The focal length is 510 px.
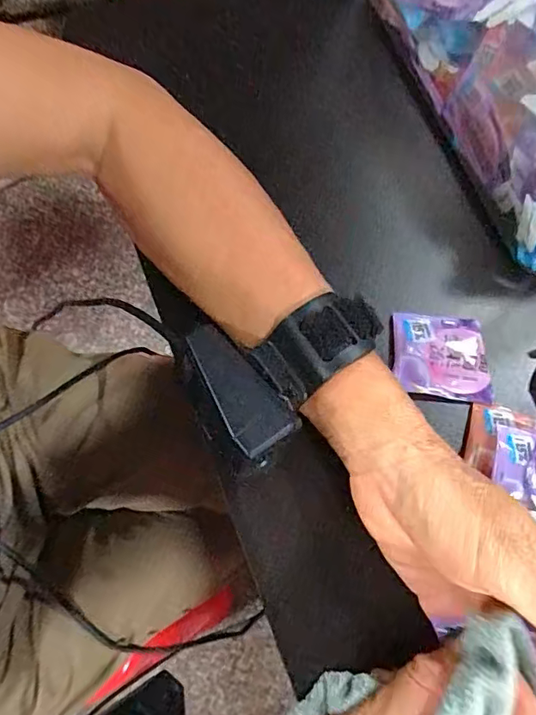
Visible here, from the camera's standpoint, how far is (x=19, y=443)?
399 millimetres

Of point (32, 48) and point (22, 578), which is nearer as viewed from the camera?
point (32, 48)

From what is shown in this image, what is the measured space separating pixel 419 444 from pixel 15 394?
326 mm

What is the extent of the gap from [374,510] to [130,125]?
0.712 ft

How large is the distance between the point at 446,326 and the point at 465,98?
13.0 cm

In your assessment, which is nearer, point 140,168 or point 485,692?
point 485,692

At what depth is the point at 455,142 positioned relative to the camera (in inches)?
12.23

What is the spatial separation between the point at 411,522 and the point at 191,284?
154 mm

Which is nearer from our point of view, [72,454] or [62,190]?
[72,454]

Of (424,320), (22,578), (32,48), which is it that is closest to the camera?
(32,48)

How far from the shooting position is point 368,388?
23.4 cm

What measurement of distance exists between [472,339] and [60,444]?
309 mm

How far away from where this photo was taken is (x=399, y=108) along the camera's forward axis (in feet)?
1.123

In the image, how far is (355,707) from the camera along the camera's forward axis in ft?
0.710

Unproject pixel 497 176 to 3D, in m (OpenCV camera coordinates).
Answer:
(0.130, -0.102, 0.291)

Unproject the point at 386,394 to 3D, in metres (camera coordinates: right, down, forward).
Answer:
(0.054, 0.017, 0.234)

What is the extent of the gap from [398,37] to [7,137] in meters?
0.250

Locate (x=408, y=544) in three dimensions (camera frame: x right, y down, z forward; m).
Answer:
(0.064, 0.085, 0.233)

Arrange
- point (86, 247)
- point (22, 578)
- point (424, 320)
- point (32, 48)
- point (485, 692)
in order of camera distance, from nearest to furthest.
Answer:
point (485, 692), point (32, 48), point (424, 320), point (22, 578), point (86, 247)

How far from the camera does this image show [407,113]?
0.335m

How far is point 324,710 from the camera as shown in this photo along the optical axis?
229 mm

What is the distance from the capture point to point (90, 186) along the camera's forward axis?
3.539ft

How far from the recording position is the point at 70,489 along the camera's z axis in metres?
0.405
